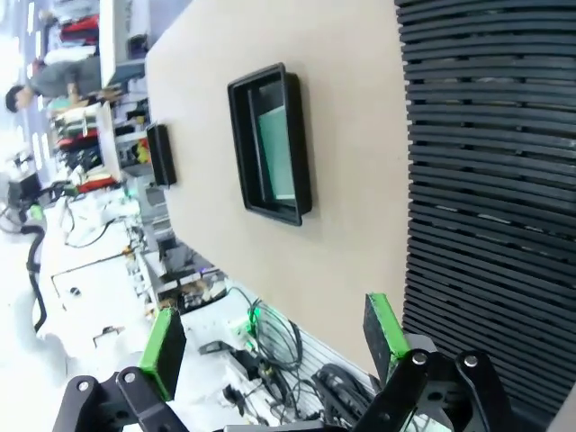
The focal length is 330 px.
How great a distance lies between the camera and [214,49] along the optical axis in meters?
0.498

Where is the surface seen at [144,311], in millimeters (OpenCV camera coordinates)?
(-1198, 725, 2440)

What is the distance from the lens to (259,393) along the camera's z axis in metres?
1.090

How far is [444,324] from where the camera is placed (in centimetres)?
25.8

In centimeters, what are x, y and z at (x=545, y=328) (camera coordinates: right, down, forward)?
(18.7, 7.7, 17.6)

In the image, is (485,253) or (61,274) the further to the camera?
(61,274)

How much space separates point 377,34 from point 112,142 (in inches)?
93.30

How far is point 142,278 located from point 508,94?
277.4 cm

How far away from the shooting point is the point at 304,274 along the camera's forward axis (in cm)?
45.9

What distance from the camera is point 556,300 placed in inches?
6.59

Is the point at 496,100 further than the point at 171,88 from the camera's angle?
No

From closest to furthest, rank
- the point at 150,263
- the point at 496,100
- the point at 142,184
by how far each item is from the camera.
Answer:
the point at 496,100 → the point at 142,184 → the point at 150,263

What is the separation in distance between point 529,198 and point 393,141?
13.6cm

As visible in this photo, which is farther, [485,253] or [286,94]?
[286,94]

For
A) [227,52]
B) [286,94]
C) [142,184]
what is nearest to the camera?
[286,94]

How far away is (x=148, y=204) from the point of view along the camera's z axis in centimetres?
229.7

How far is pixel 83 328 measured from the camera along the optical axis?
2.244 metres

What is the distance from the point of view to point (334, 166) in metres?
0.351

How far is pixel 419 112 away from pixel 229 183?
409mm

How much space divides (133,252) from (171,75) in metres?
2.243

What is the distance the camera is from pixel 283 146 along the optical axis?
41.0 centimetres

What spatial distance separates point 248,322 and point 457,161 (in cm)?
87.8

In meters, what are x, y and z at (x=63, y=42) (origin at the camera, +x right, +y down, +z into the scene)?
(-3.871, -3.103, 3.966)
